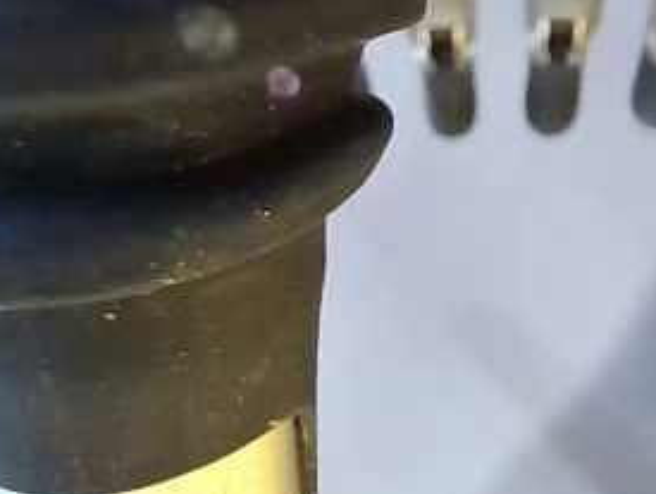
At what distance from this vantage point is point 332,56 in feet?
0.231

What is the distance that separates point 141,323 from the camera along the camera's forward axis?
0.075m

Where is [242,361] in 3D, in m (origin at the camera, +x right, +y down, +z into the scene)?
(-0.009, 0.012, 0.083)

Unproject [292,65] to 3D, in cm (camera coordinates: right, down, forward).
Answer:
(-0.3, -1.6, 6.4)

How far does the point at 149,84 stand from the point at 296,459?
2.21 inches

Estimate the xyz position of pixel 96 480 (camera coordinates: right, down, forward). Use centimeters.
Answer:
(-2.4, 2.5, 8.6)

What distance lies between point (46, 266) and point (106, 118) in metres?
0.014

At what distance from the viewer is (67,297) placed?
68 mm

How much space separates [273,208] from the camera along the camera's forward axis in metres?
0.071

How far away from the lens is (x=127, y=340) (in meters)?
0.076

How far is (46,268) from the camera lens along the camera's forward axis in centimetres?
6.6

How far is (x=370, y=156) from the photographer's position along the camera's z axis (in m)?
0.079

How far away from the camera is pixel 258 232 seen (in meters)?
0.071

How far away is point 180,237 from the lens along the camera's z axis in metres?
0.067
